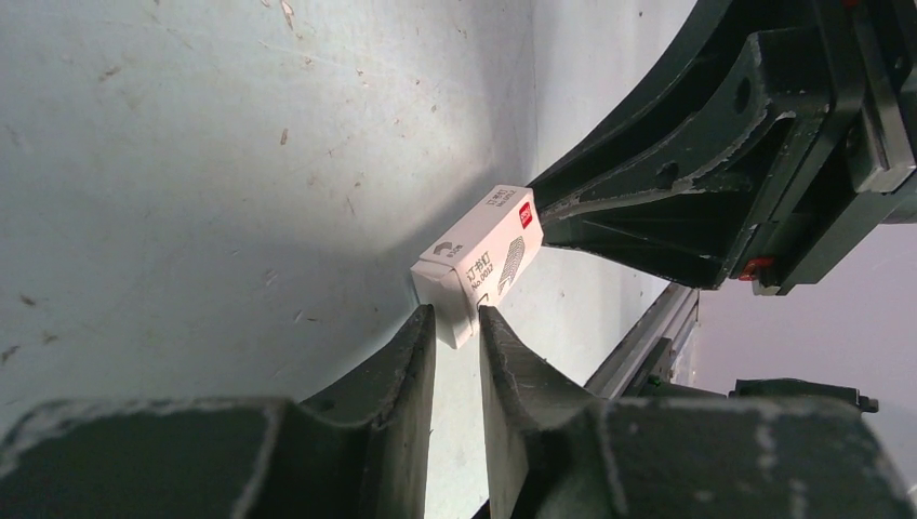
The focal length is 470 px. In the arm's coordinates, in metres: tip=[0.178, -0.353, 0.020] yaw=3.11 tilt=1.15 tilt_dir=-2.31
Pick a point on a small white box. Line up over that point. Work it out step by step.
Small white box: pixel (469, 267)
Where the gripper would land: (455, 316)
Gap right in the image: about 0.003 m
Gap up in the image: about 0.015 m
Image right, in the arm's axes = (cos(yaw), sin(yaw)) = (cos(3.11), sin(3.11)) = (-1.000, 0.032)
Image up, in the arm's axes = (-sin(yaw), cos(yaw)) = (-0.032, -1.000)
Move = gap right * image right + gap up * image up = 0.003 * (-1.000, 0.032) + 0.015 * (-0.032, -1.000) = (-0.003, -0.015) m
Goal = tip + move = (0.178, -0.353) + (-0.003, -0.015) = (0.175, -0.368) m
Distance to move = sqrt((-0.003)^2 + (-0.015)^2) = 0.015 m
Lined up before the move (within 0.02 m)? 0.015 < 0.02, so yes
